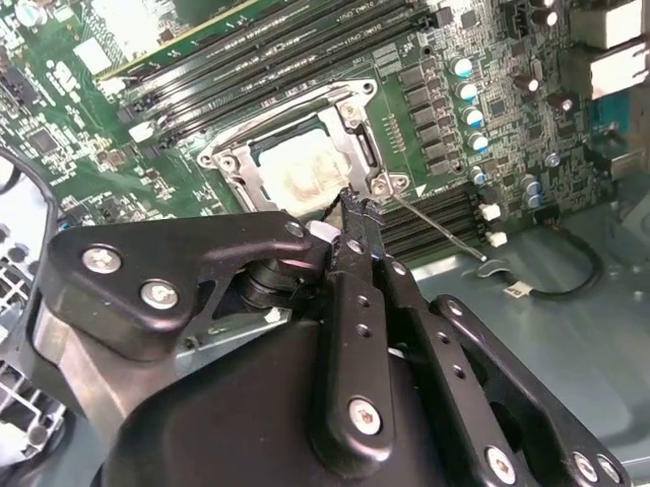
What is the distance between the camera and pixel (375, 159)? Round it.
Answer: Roughly 9 inches from the viewpoint.
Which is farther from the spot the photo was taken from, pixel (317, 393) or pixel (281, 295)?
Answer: Pixel (281, 295), I'd say.
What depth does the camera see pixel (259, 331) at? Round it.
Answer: 11 inches.
